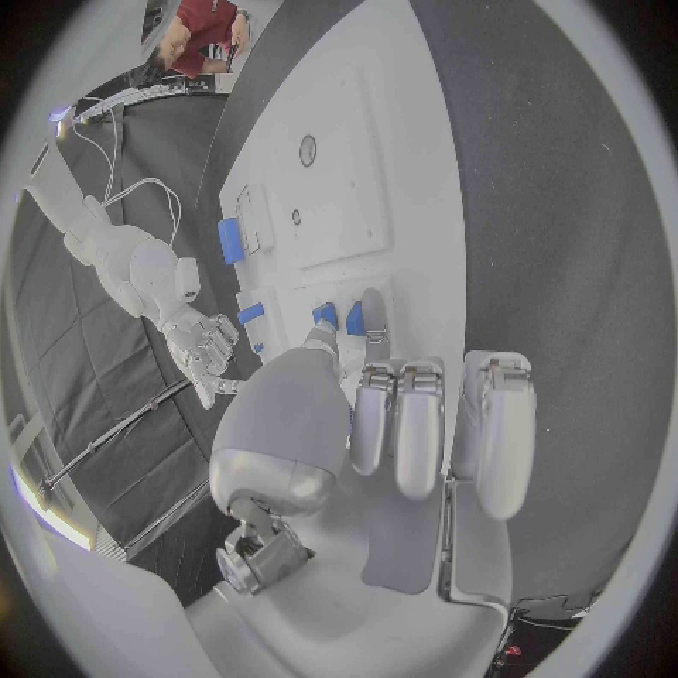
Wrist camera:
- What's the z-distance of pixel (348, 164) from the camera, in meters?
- Close to 0.116 m.
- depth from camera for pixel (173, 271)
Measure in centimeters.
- Pixel (173, 271) sits about 22.0 cm away.
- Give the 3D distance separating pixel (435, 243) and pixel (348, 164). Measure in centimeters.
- approx 7.6 cm
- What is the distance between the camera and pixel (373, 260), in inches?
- 5.5 in from the camera.
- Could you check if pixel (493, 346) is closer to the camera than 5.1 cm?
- no
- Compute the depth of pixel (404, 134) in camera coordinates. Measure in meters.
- I'd estimate 0.091 m.
